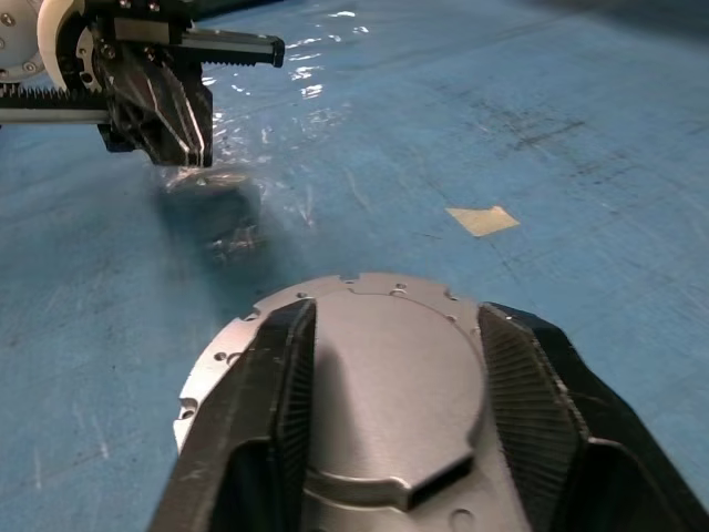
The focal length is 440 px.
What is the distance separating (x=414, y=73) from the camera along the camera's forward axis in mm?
380

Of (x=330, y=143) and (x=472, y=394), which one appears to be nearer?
(x=472, y=394)

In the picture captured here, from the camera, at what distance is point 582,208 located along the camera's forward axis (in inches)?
8.79

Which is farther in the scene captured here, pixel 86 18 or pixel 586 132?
pixel 586 132

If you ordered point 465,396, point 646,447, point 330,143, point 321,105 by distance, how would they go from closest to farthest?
1. point 646,447
2. point 465,396
3. point 330,143
4. point 321,105

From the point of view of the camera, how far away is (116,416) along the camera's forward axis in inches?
6.57

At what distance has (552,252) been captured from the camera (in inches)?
7.99

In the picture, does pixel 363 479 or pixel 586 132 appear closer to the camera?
pixel 363 479

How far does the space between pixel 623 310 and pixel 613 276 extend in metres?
0.020

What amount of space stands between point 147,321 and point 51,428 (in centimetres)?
5.5

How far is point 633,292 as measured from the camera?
0.181 metres

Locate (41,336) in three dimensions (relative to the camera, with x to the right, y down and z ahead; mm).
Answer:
(-144, 31, 201)

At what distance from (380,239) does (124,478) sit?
0.147 meters

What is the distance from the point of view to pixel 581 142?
0.883 feet

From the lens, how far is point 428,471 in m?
0.078

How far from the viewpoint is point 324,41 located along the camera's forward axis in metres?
0.473

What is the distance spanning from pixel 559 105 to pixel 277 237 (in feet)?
0.734

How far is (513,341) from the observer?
8.6cm

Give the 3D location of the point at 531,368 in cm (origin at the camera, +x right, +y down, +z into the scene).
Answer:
(3.2, 1.8, 7.7)

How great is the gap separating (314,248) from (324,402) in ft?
0.455

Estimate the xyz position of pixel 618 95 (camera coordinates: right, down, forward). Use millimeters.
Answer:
(190, -123, 308)

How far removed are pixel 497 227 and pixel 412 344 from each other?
13.7cm

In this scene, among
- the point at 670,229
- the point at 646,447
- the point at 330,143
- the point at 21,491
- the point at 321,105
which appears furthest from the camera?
the point at 321,105
